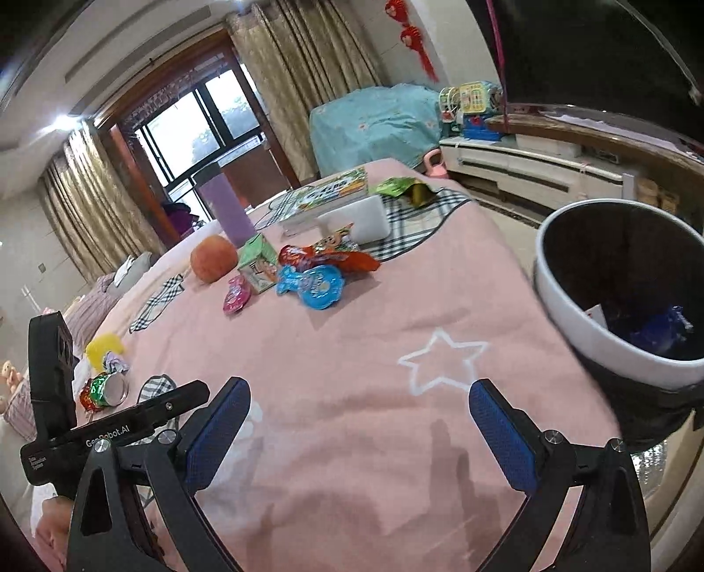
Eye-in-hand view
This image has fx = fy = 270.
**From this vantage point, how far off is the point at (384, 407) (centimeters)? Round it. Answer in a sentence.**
The distance from the camera to the point at (384, 407) is 16 cm.

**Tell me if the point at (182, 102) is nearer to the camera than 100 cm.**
Nope

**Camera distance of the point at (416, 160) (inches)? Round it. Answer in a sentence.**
The distance between the lens and the point at (416, 160) is 60 in.

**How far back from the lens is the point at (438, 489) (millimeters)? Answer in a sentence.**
Looking through the camera, the point at (438, 489) is about 109 mm away.

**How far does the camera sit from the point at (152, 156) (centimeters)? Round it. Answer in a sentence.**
In camera coordinates, the point at (152, 156) has a depth of 269 cm.

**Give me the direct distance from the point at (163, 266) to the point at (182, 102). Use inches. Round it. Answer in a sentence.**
In the real scene, the point at (163, 266) and the point at (182, 102) are separated by 118 in, point to point.

